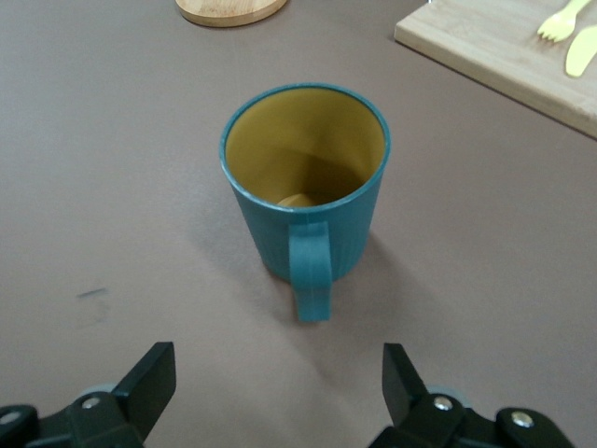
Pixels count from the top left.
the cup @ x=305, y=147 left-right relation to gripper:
Right.
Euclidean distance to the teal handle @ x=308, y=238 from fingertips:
6 cm.
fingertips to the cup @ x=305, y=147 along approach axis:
7 cm.
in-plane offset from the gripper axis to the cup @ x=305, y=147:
1 cm to the right and 11 cm up.
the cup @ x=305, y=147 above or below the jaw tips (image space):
Above.
